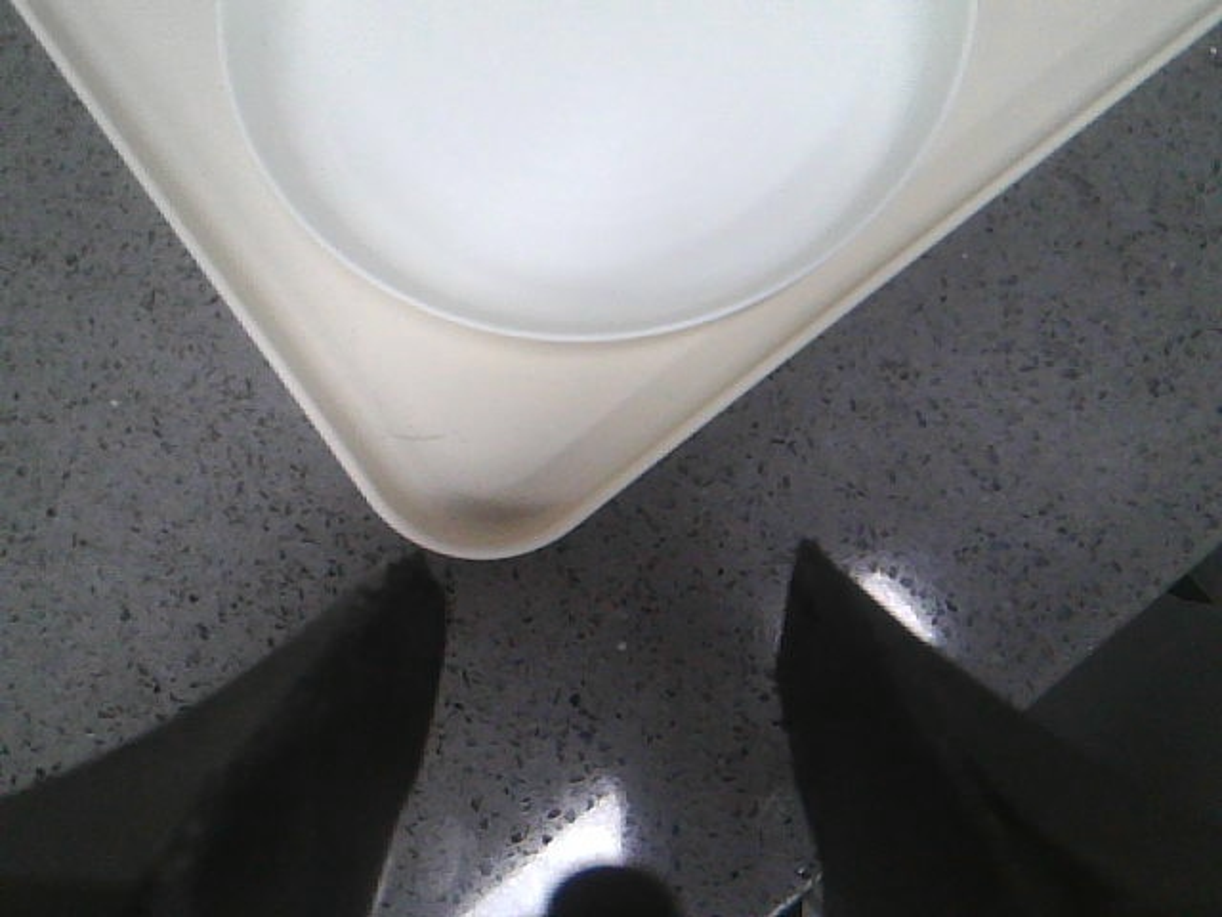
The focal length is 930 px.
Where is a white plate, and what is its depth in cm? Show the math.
Pixel: (562, 170)
Edge pixels: (264, 170), (909, 170)
Size in the image = 909 - 264 = 645 px
True size ≈ 15.9 cm
Depth = focal length * true size / size in the image = 930 * 15.9 / 645 = 22.9 cm
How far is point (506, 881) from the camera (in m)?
0.21
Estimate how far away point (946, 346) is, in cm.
22.6
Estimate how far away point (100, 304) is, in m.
0.25
